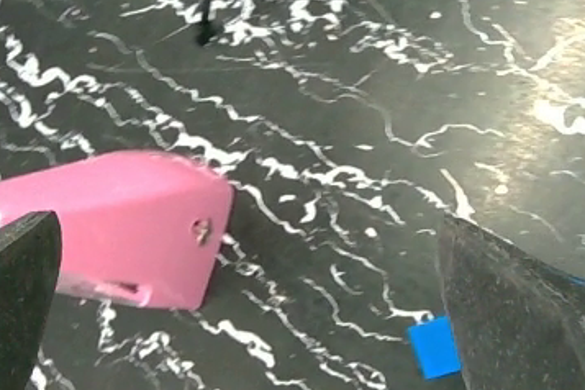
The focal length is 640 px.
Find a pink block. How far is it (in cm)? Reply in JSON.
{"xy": [95, 231], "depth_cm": 38.9}
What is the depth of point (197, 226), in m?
0.47
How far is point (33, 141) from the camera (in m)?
0.60
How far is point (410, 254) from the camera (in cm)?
43.1
